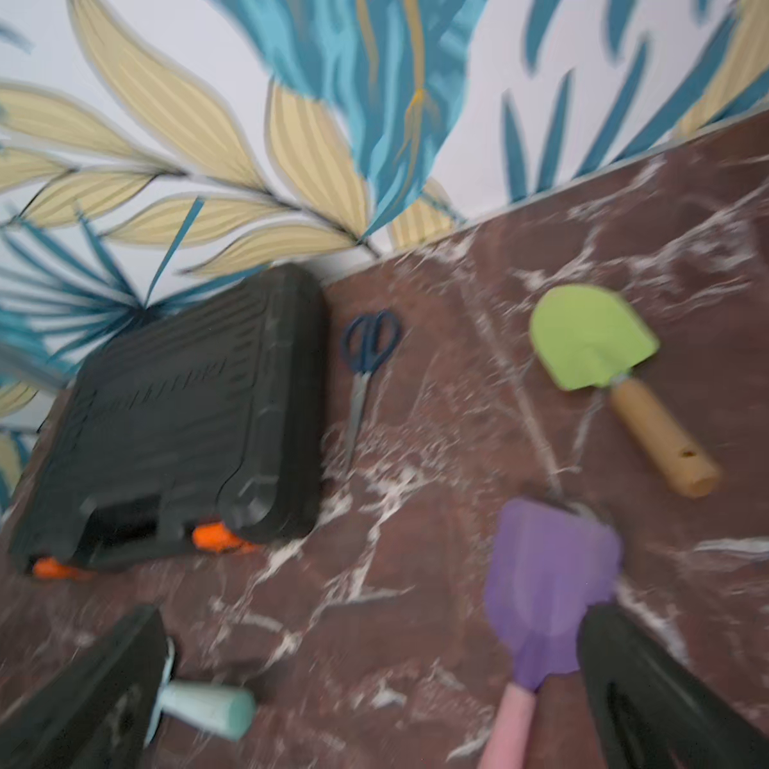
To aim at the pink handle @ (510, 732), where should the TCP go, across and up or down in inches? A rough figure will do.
That's 3in to the right and 8in down.

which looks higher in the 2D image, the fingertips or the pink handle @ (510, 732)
In the 2D image, the fingertips appear higher than the pink handle @ (510, 732).

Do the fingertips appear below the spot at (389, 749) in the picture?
No.

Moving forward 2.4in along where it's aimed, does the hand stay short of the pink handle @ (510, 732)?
yes

